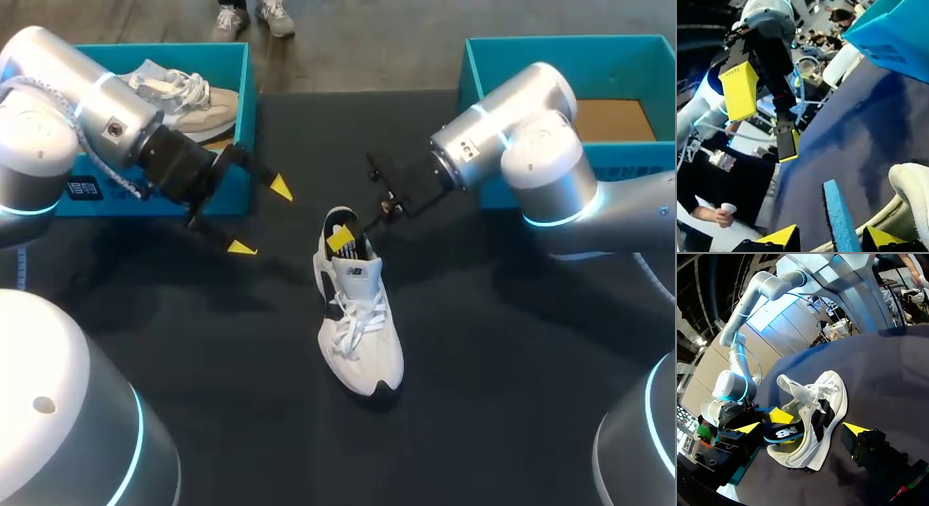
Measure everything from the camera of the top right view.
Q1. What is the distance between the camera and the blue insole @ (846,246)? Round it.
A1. 3 in.

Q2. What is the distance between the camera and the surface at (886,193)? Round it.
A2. 8 in.

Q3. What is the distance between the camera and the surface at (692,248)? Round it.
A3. 71 in.

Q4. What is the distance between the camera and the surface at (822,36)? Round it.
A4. 171 in.

